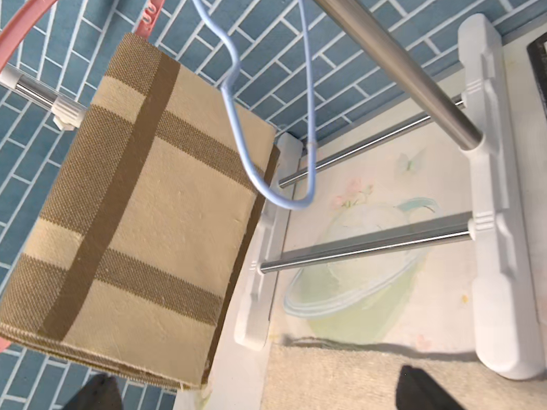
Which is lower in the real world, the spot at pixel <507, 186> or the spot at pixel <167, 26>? the spot at pixel <507, 186>
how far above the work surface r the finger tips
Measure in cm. 30.1 cm
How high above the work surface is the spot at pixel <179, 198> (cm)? 26.2 cm
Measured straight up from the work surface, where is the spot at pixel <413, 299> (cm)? 0.0 cm
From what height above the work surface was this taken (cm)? 36.4 cm
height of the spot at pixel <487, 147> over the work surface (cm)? 5.2 cm
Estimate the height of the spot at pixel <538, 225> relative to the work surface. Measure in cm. 0.0 cm
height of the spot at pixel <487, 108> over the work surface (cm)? 4.5 cm
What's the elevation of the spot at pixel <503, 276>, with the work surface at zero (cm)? 4.5 cm
